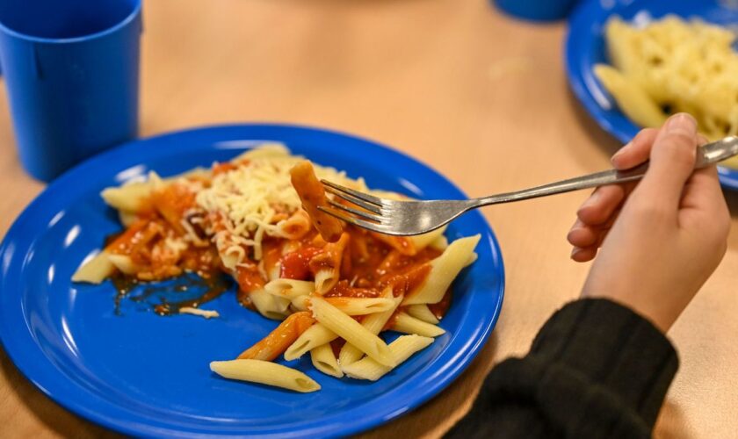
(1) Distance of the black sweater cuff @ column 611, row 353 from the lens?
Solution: Roughly 50.2 centimetres from the viewpoint.
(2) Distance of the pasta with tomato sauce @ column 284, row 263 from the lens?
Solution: Roughly 60.7 centimetres from the viewpoint.
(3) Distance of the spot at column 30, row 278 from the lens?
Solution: Roughly 60.5 centimetres from the viewpoint.
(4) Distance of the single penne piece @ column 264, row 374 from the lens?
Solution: Roughly 56.4 centimetres from the viewpoint.
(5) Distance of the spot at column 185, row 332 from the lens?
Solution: Roughly 60.1 centimetres from the viewpoint.
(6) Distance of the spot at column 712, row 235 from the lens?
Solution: Roughly 53.2 centimetres from the viewpoint.
